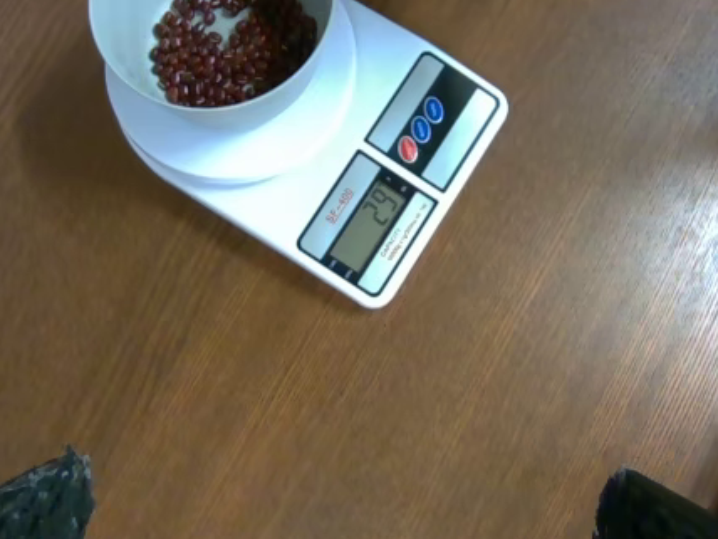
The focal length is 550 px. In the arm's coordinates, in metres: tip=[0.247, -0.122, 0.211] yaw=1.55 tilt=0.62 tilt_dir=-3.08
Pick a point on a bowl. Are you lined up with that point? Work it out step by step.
Bowl: at (235, 116)
Going straight down, the gripper lands at: (371, 420)
Error right in the picture: about -0.068 m
Error up in the picture: about 0.151 m
Picture right, in the arm's axes = (cos(yaw), sin(yaw)) = (cos(1.55), sin(1.55)) = (0.021, 1.000)
Picture up, in the arm's axes = (-sin(yaw), cos(yaw)) = (-1.000, 0.021)
Move = error right * picture right + error up * picture up = -0.068 * (0.021, 1.000) + 0.151 * (-1.000, 0.021) = (-0.152, -0.065) m
Goal = tip + move = (0.247, -0.122) + (-0.152, -0.065) = (0.095, -0.187) m
Distance to move = sqrt((-0.152)^2 + (-0.065)^2) = 0.165 m
Lined up (within 0.02 m)? 0.165 >= 0.02, so no
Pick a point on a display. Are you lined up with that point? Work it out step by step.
Display: at (383, 202)
Going straight down, the gripper lands at: (371, 420)
Error right in the picture: about 0.006 m
Error up in the picture: about 0.124 m
Picture right, in the arm's axes = (cos(yaw), sin(yaw)) = (cos(1.55), sin(1.55)) = (0.021, 1.000)
Picture up, in the arm's axes = (-sin(yaw), cos(yaw)) = (-1.000, 0.021)
Move = error right * picture right + error up * picture up = 0.006 * (0.021, 1.000) + 0.124 * (-1.000, 0.021) = (-0.124, 0.009) m
Goal = tip + move = (0.247, -0.122) + (-0.124, 0.009) = (0.123, -0.113) m
Distance to move = sqrt((-0.124)^2 + 0.009^2) = 0.124 m
Lined up (within 0.02 m)? 0.124 >= 0.02, so no
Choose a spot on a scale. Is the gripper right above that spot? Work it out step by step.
Scale: at (339, 180)
Going straight down, the gripper lands at: (371, 420)
Error right in the picture: about -0.019 m
Error up in the picture: about 0.136 m
Picture right, in the arm's axes = (cos(yaw), sin(yaw)) = (cos(1.55), sin(1.55)) = (0.021, 1.000)
Picture up, in the arm's axes = (-sin(yaw), cos(yaw)) = (-1.000, 0.021)
Move = error right * picture right + error up * picture up = -0.019 * (0.021, 1.000) + 0.136 * (-1.000, 0.021) = (-0.136, -0.016) m
Goal = tip + move = (0.247, -0.122) + (-0.136, -0.016) = (0.111, -0.138) m
Distance to move = sqrt((-0.136)^2 + (-0.016)^2) = 0.137 m
Lined up (within 0.02 m)? 0.137 >= 0.02, so no
